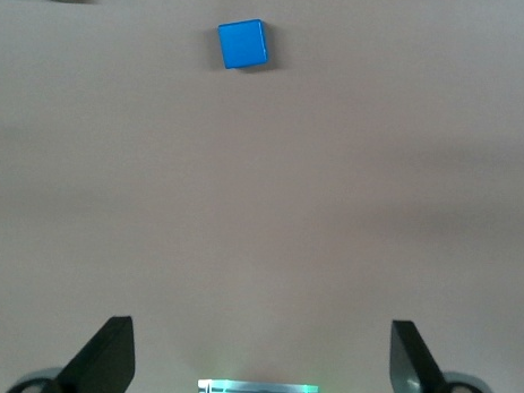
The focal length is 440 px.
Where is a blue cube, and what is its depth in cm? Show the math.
Location: (243, 47)
Opposite edges: (239, 21), (246, 66)
Size in the image = √((246 - 239)² + (66 - 21)²) = 46 px
Real size ≈ 5.0 cm
Depth = focal length · real size / size in the image = 440 · 5.0 / 46 = 47.8 cm
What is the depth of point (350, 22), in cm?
53.8
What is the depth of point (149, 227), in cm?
61.8
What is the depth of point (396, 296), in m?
0.66
